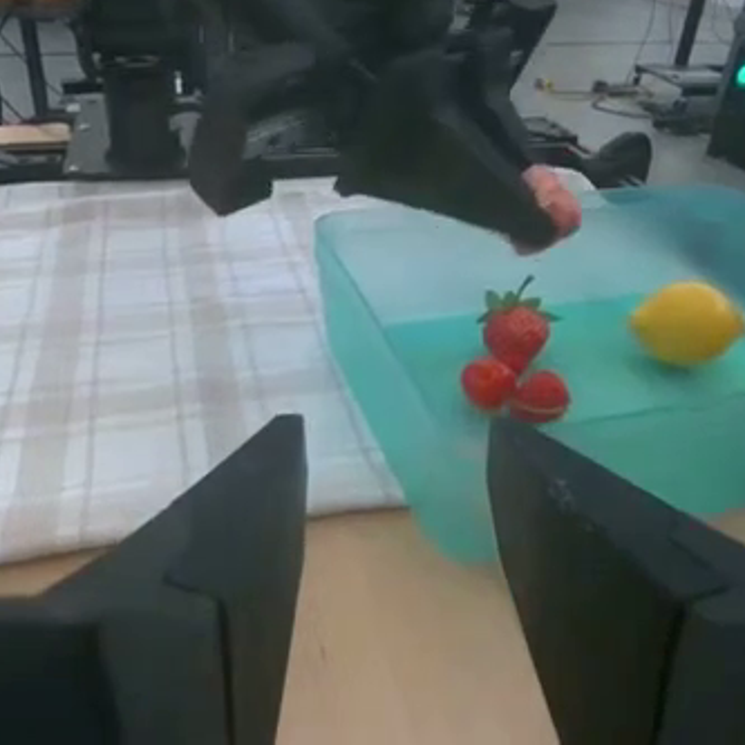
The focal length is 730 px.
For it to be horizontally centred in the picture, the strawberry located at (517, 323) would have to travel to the left.
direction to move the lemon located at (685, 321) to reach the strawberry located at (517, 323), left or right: left
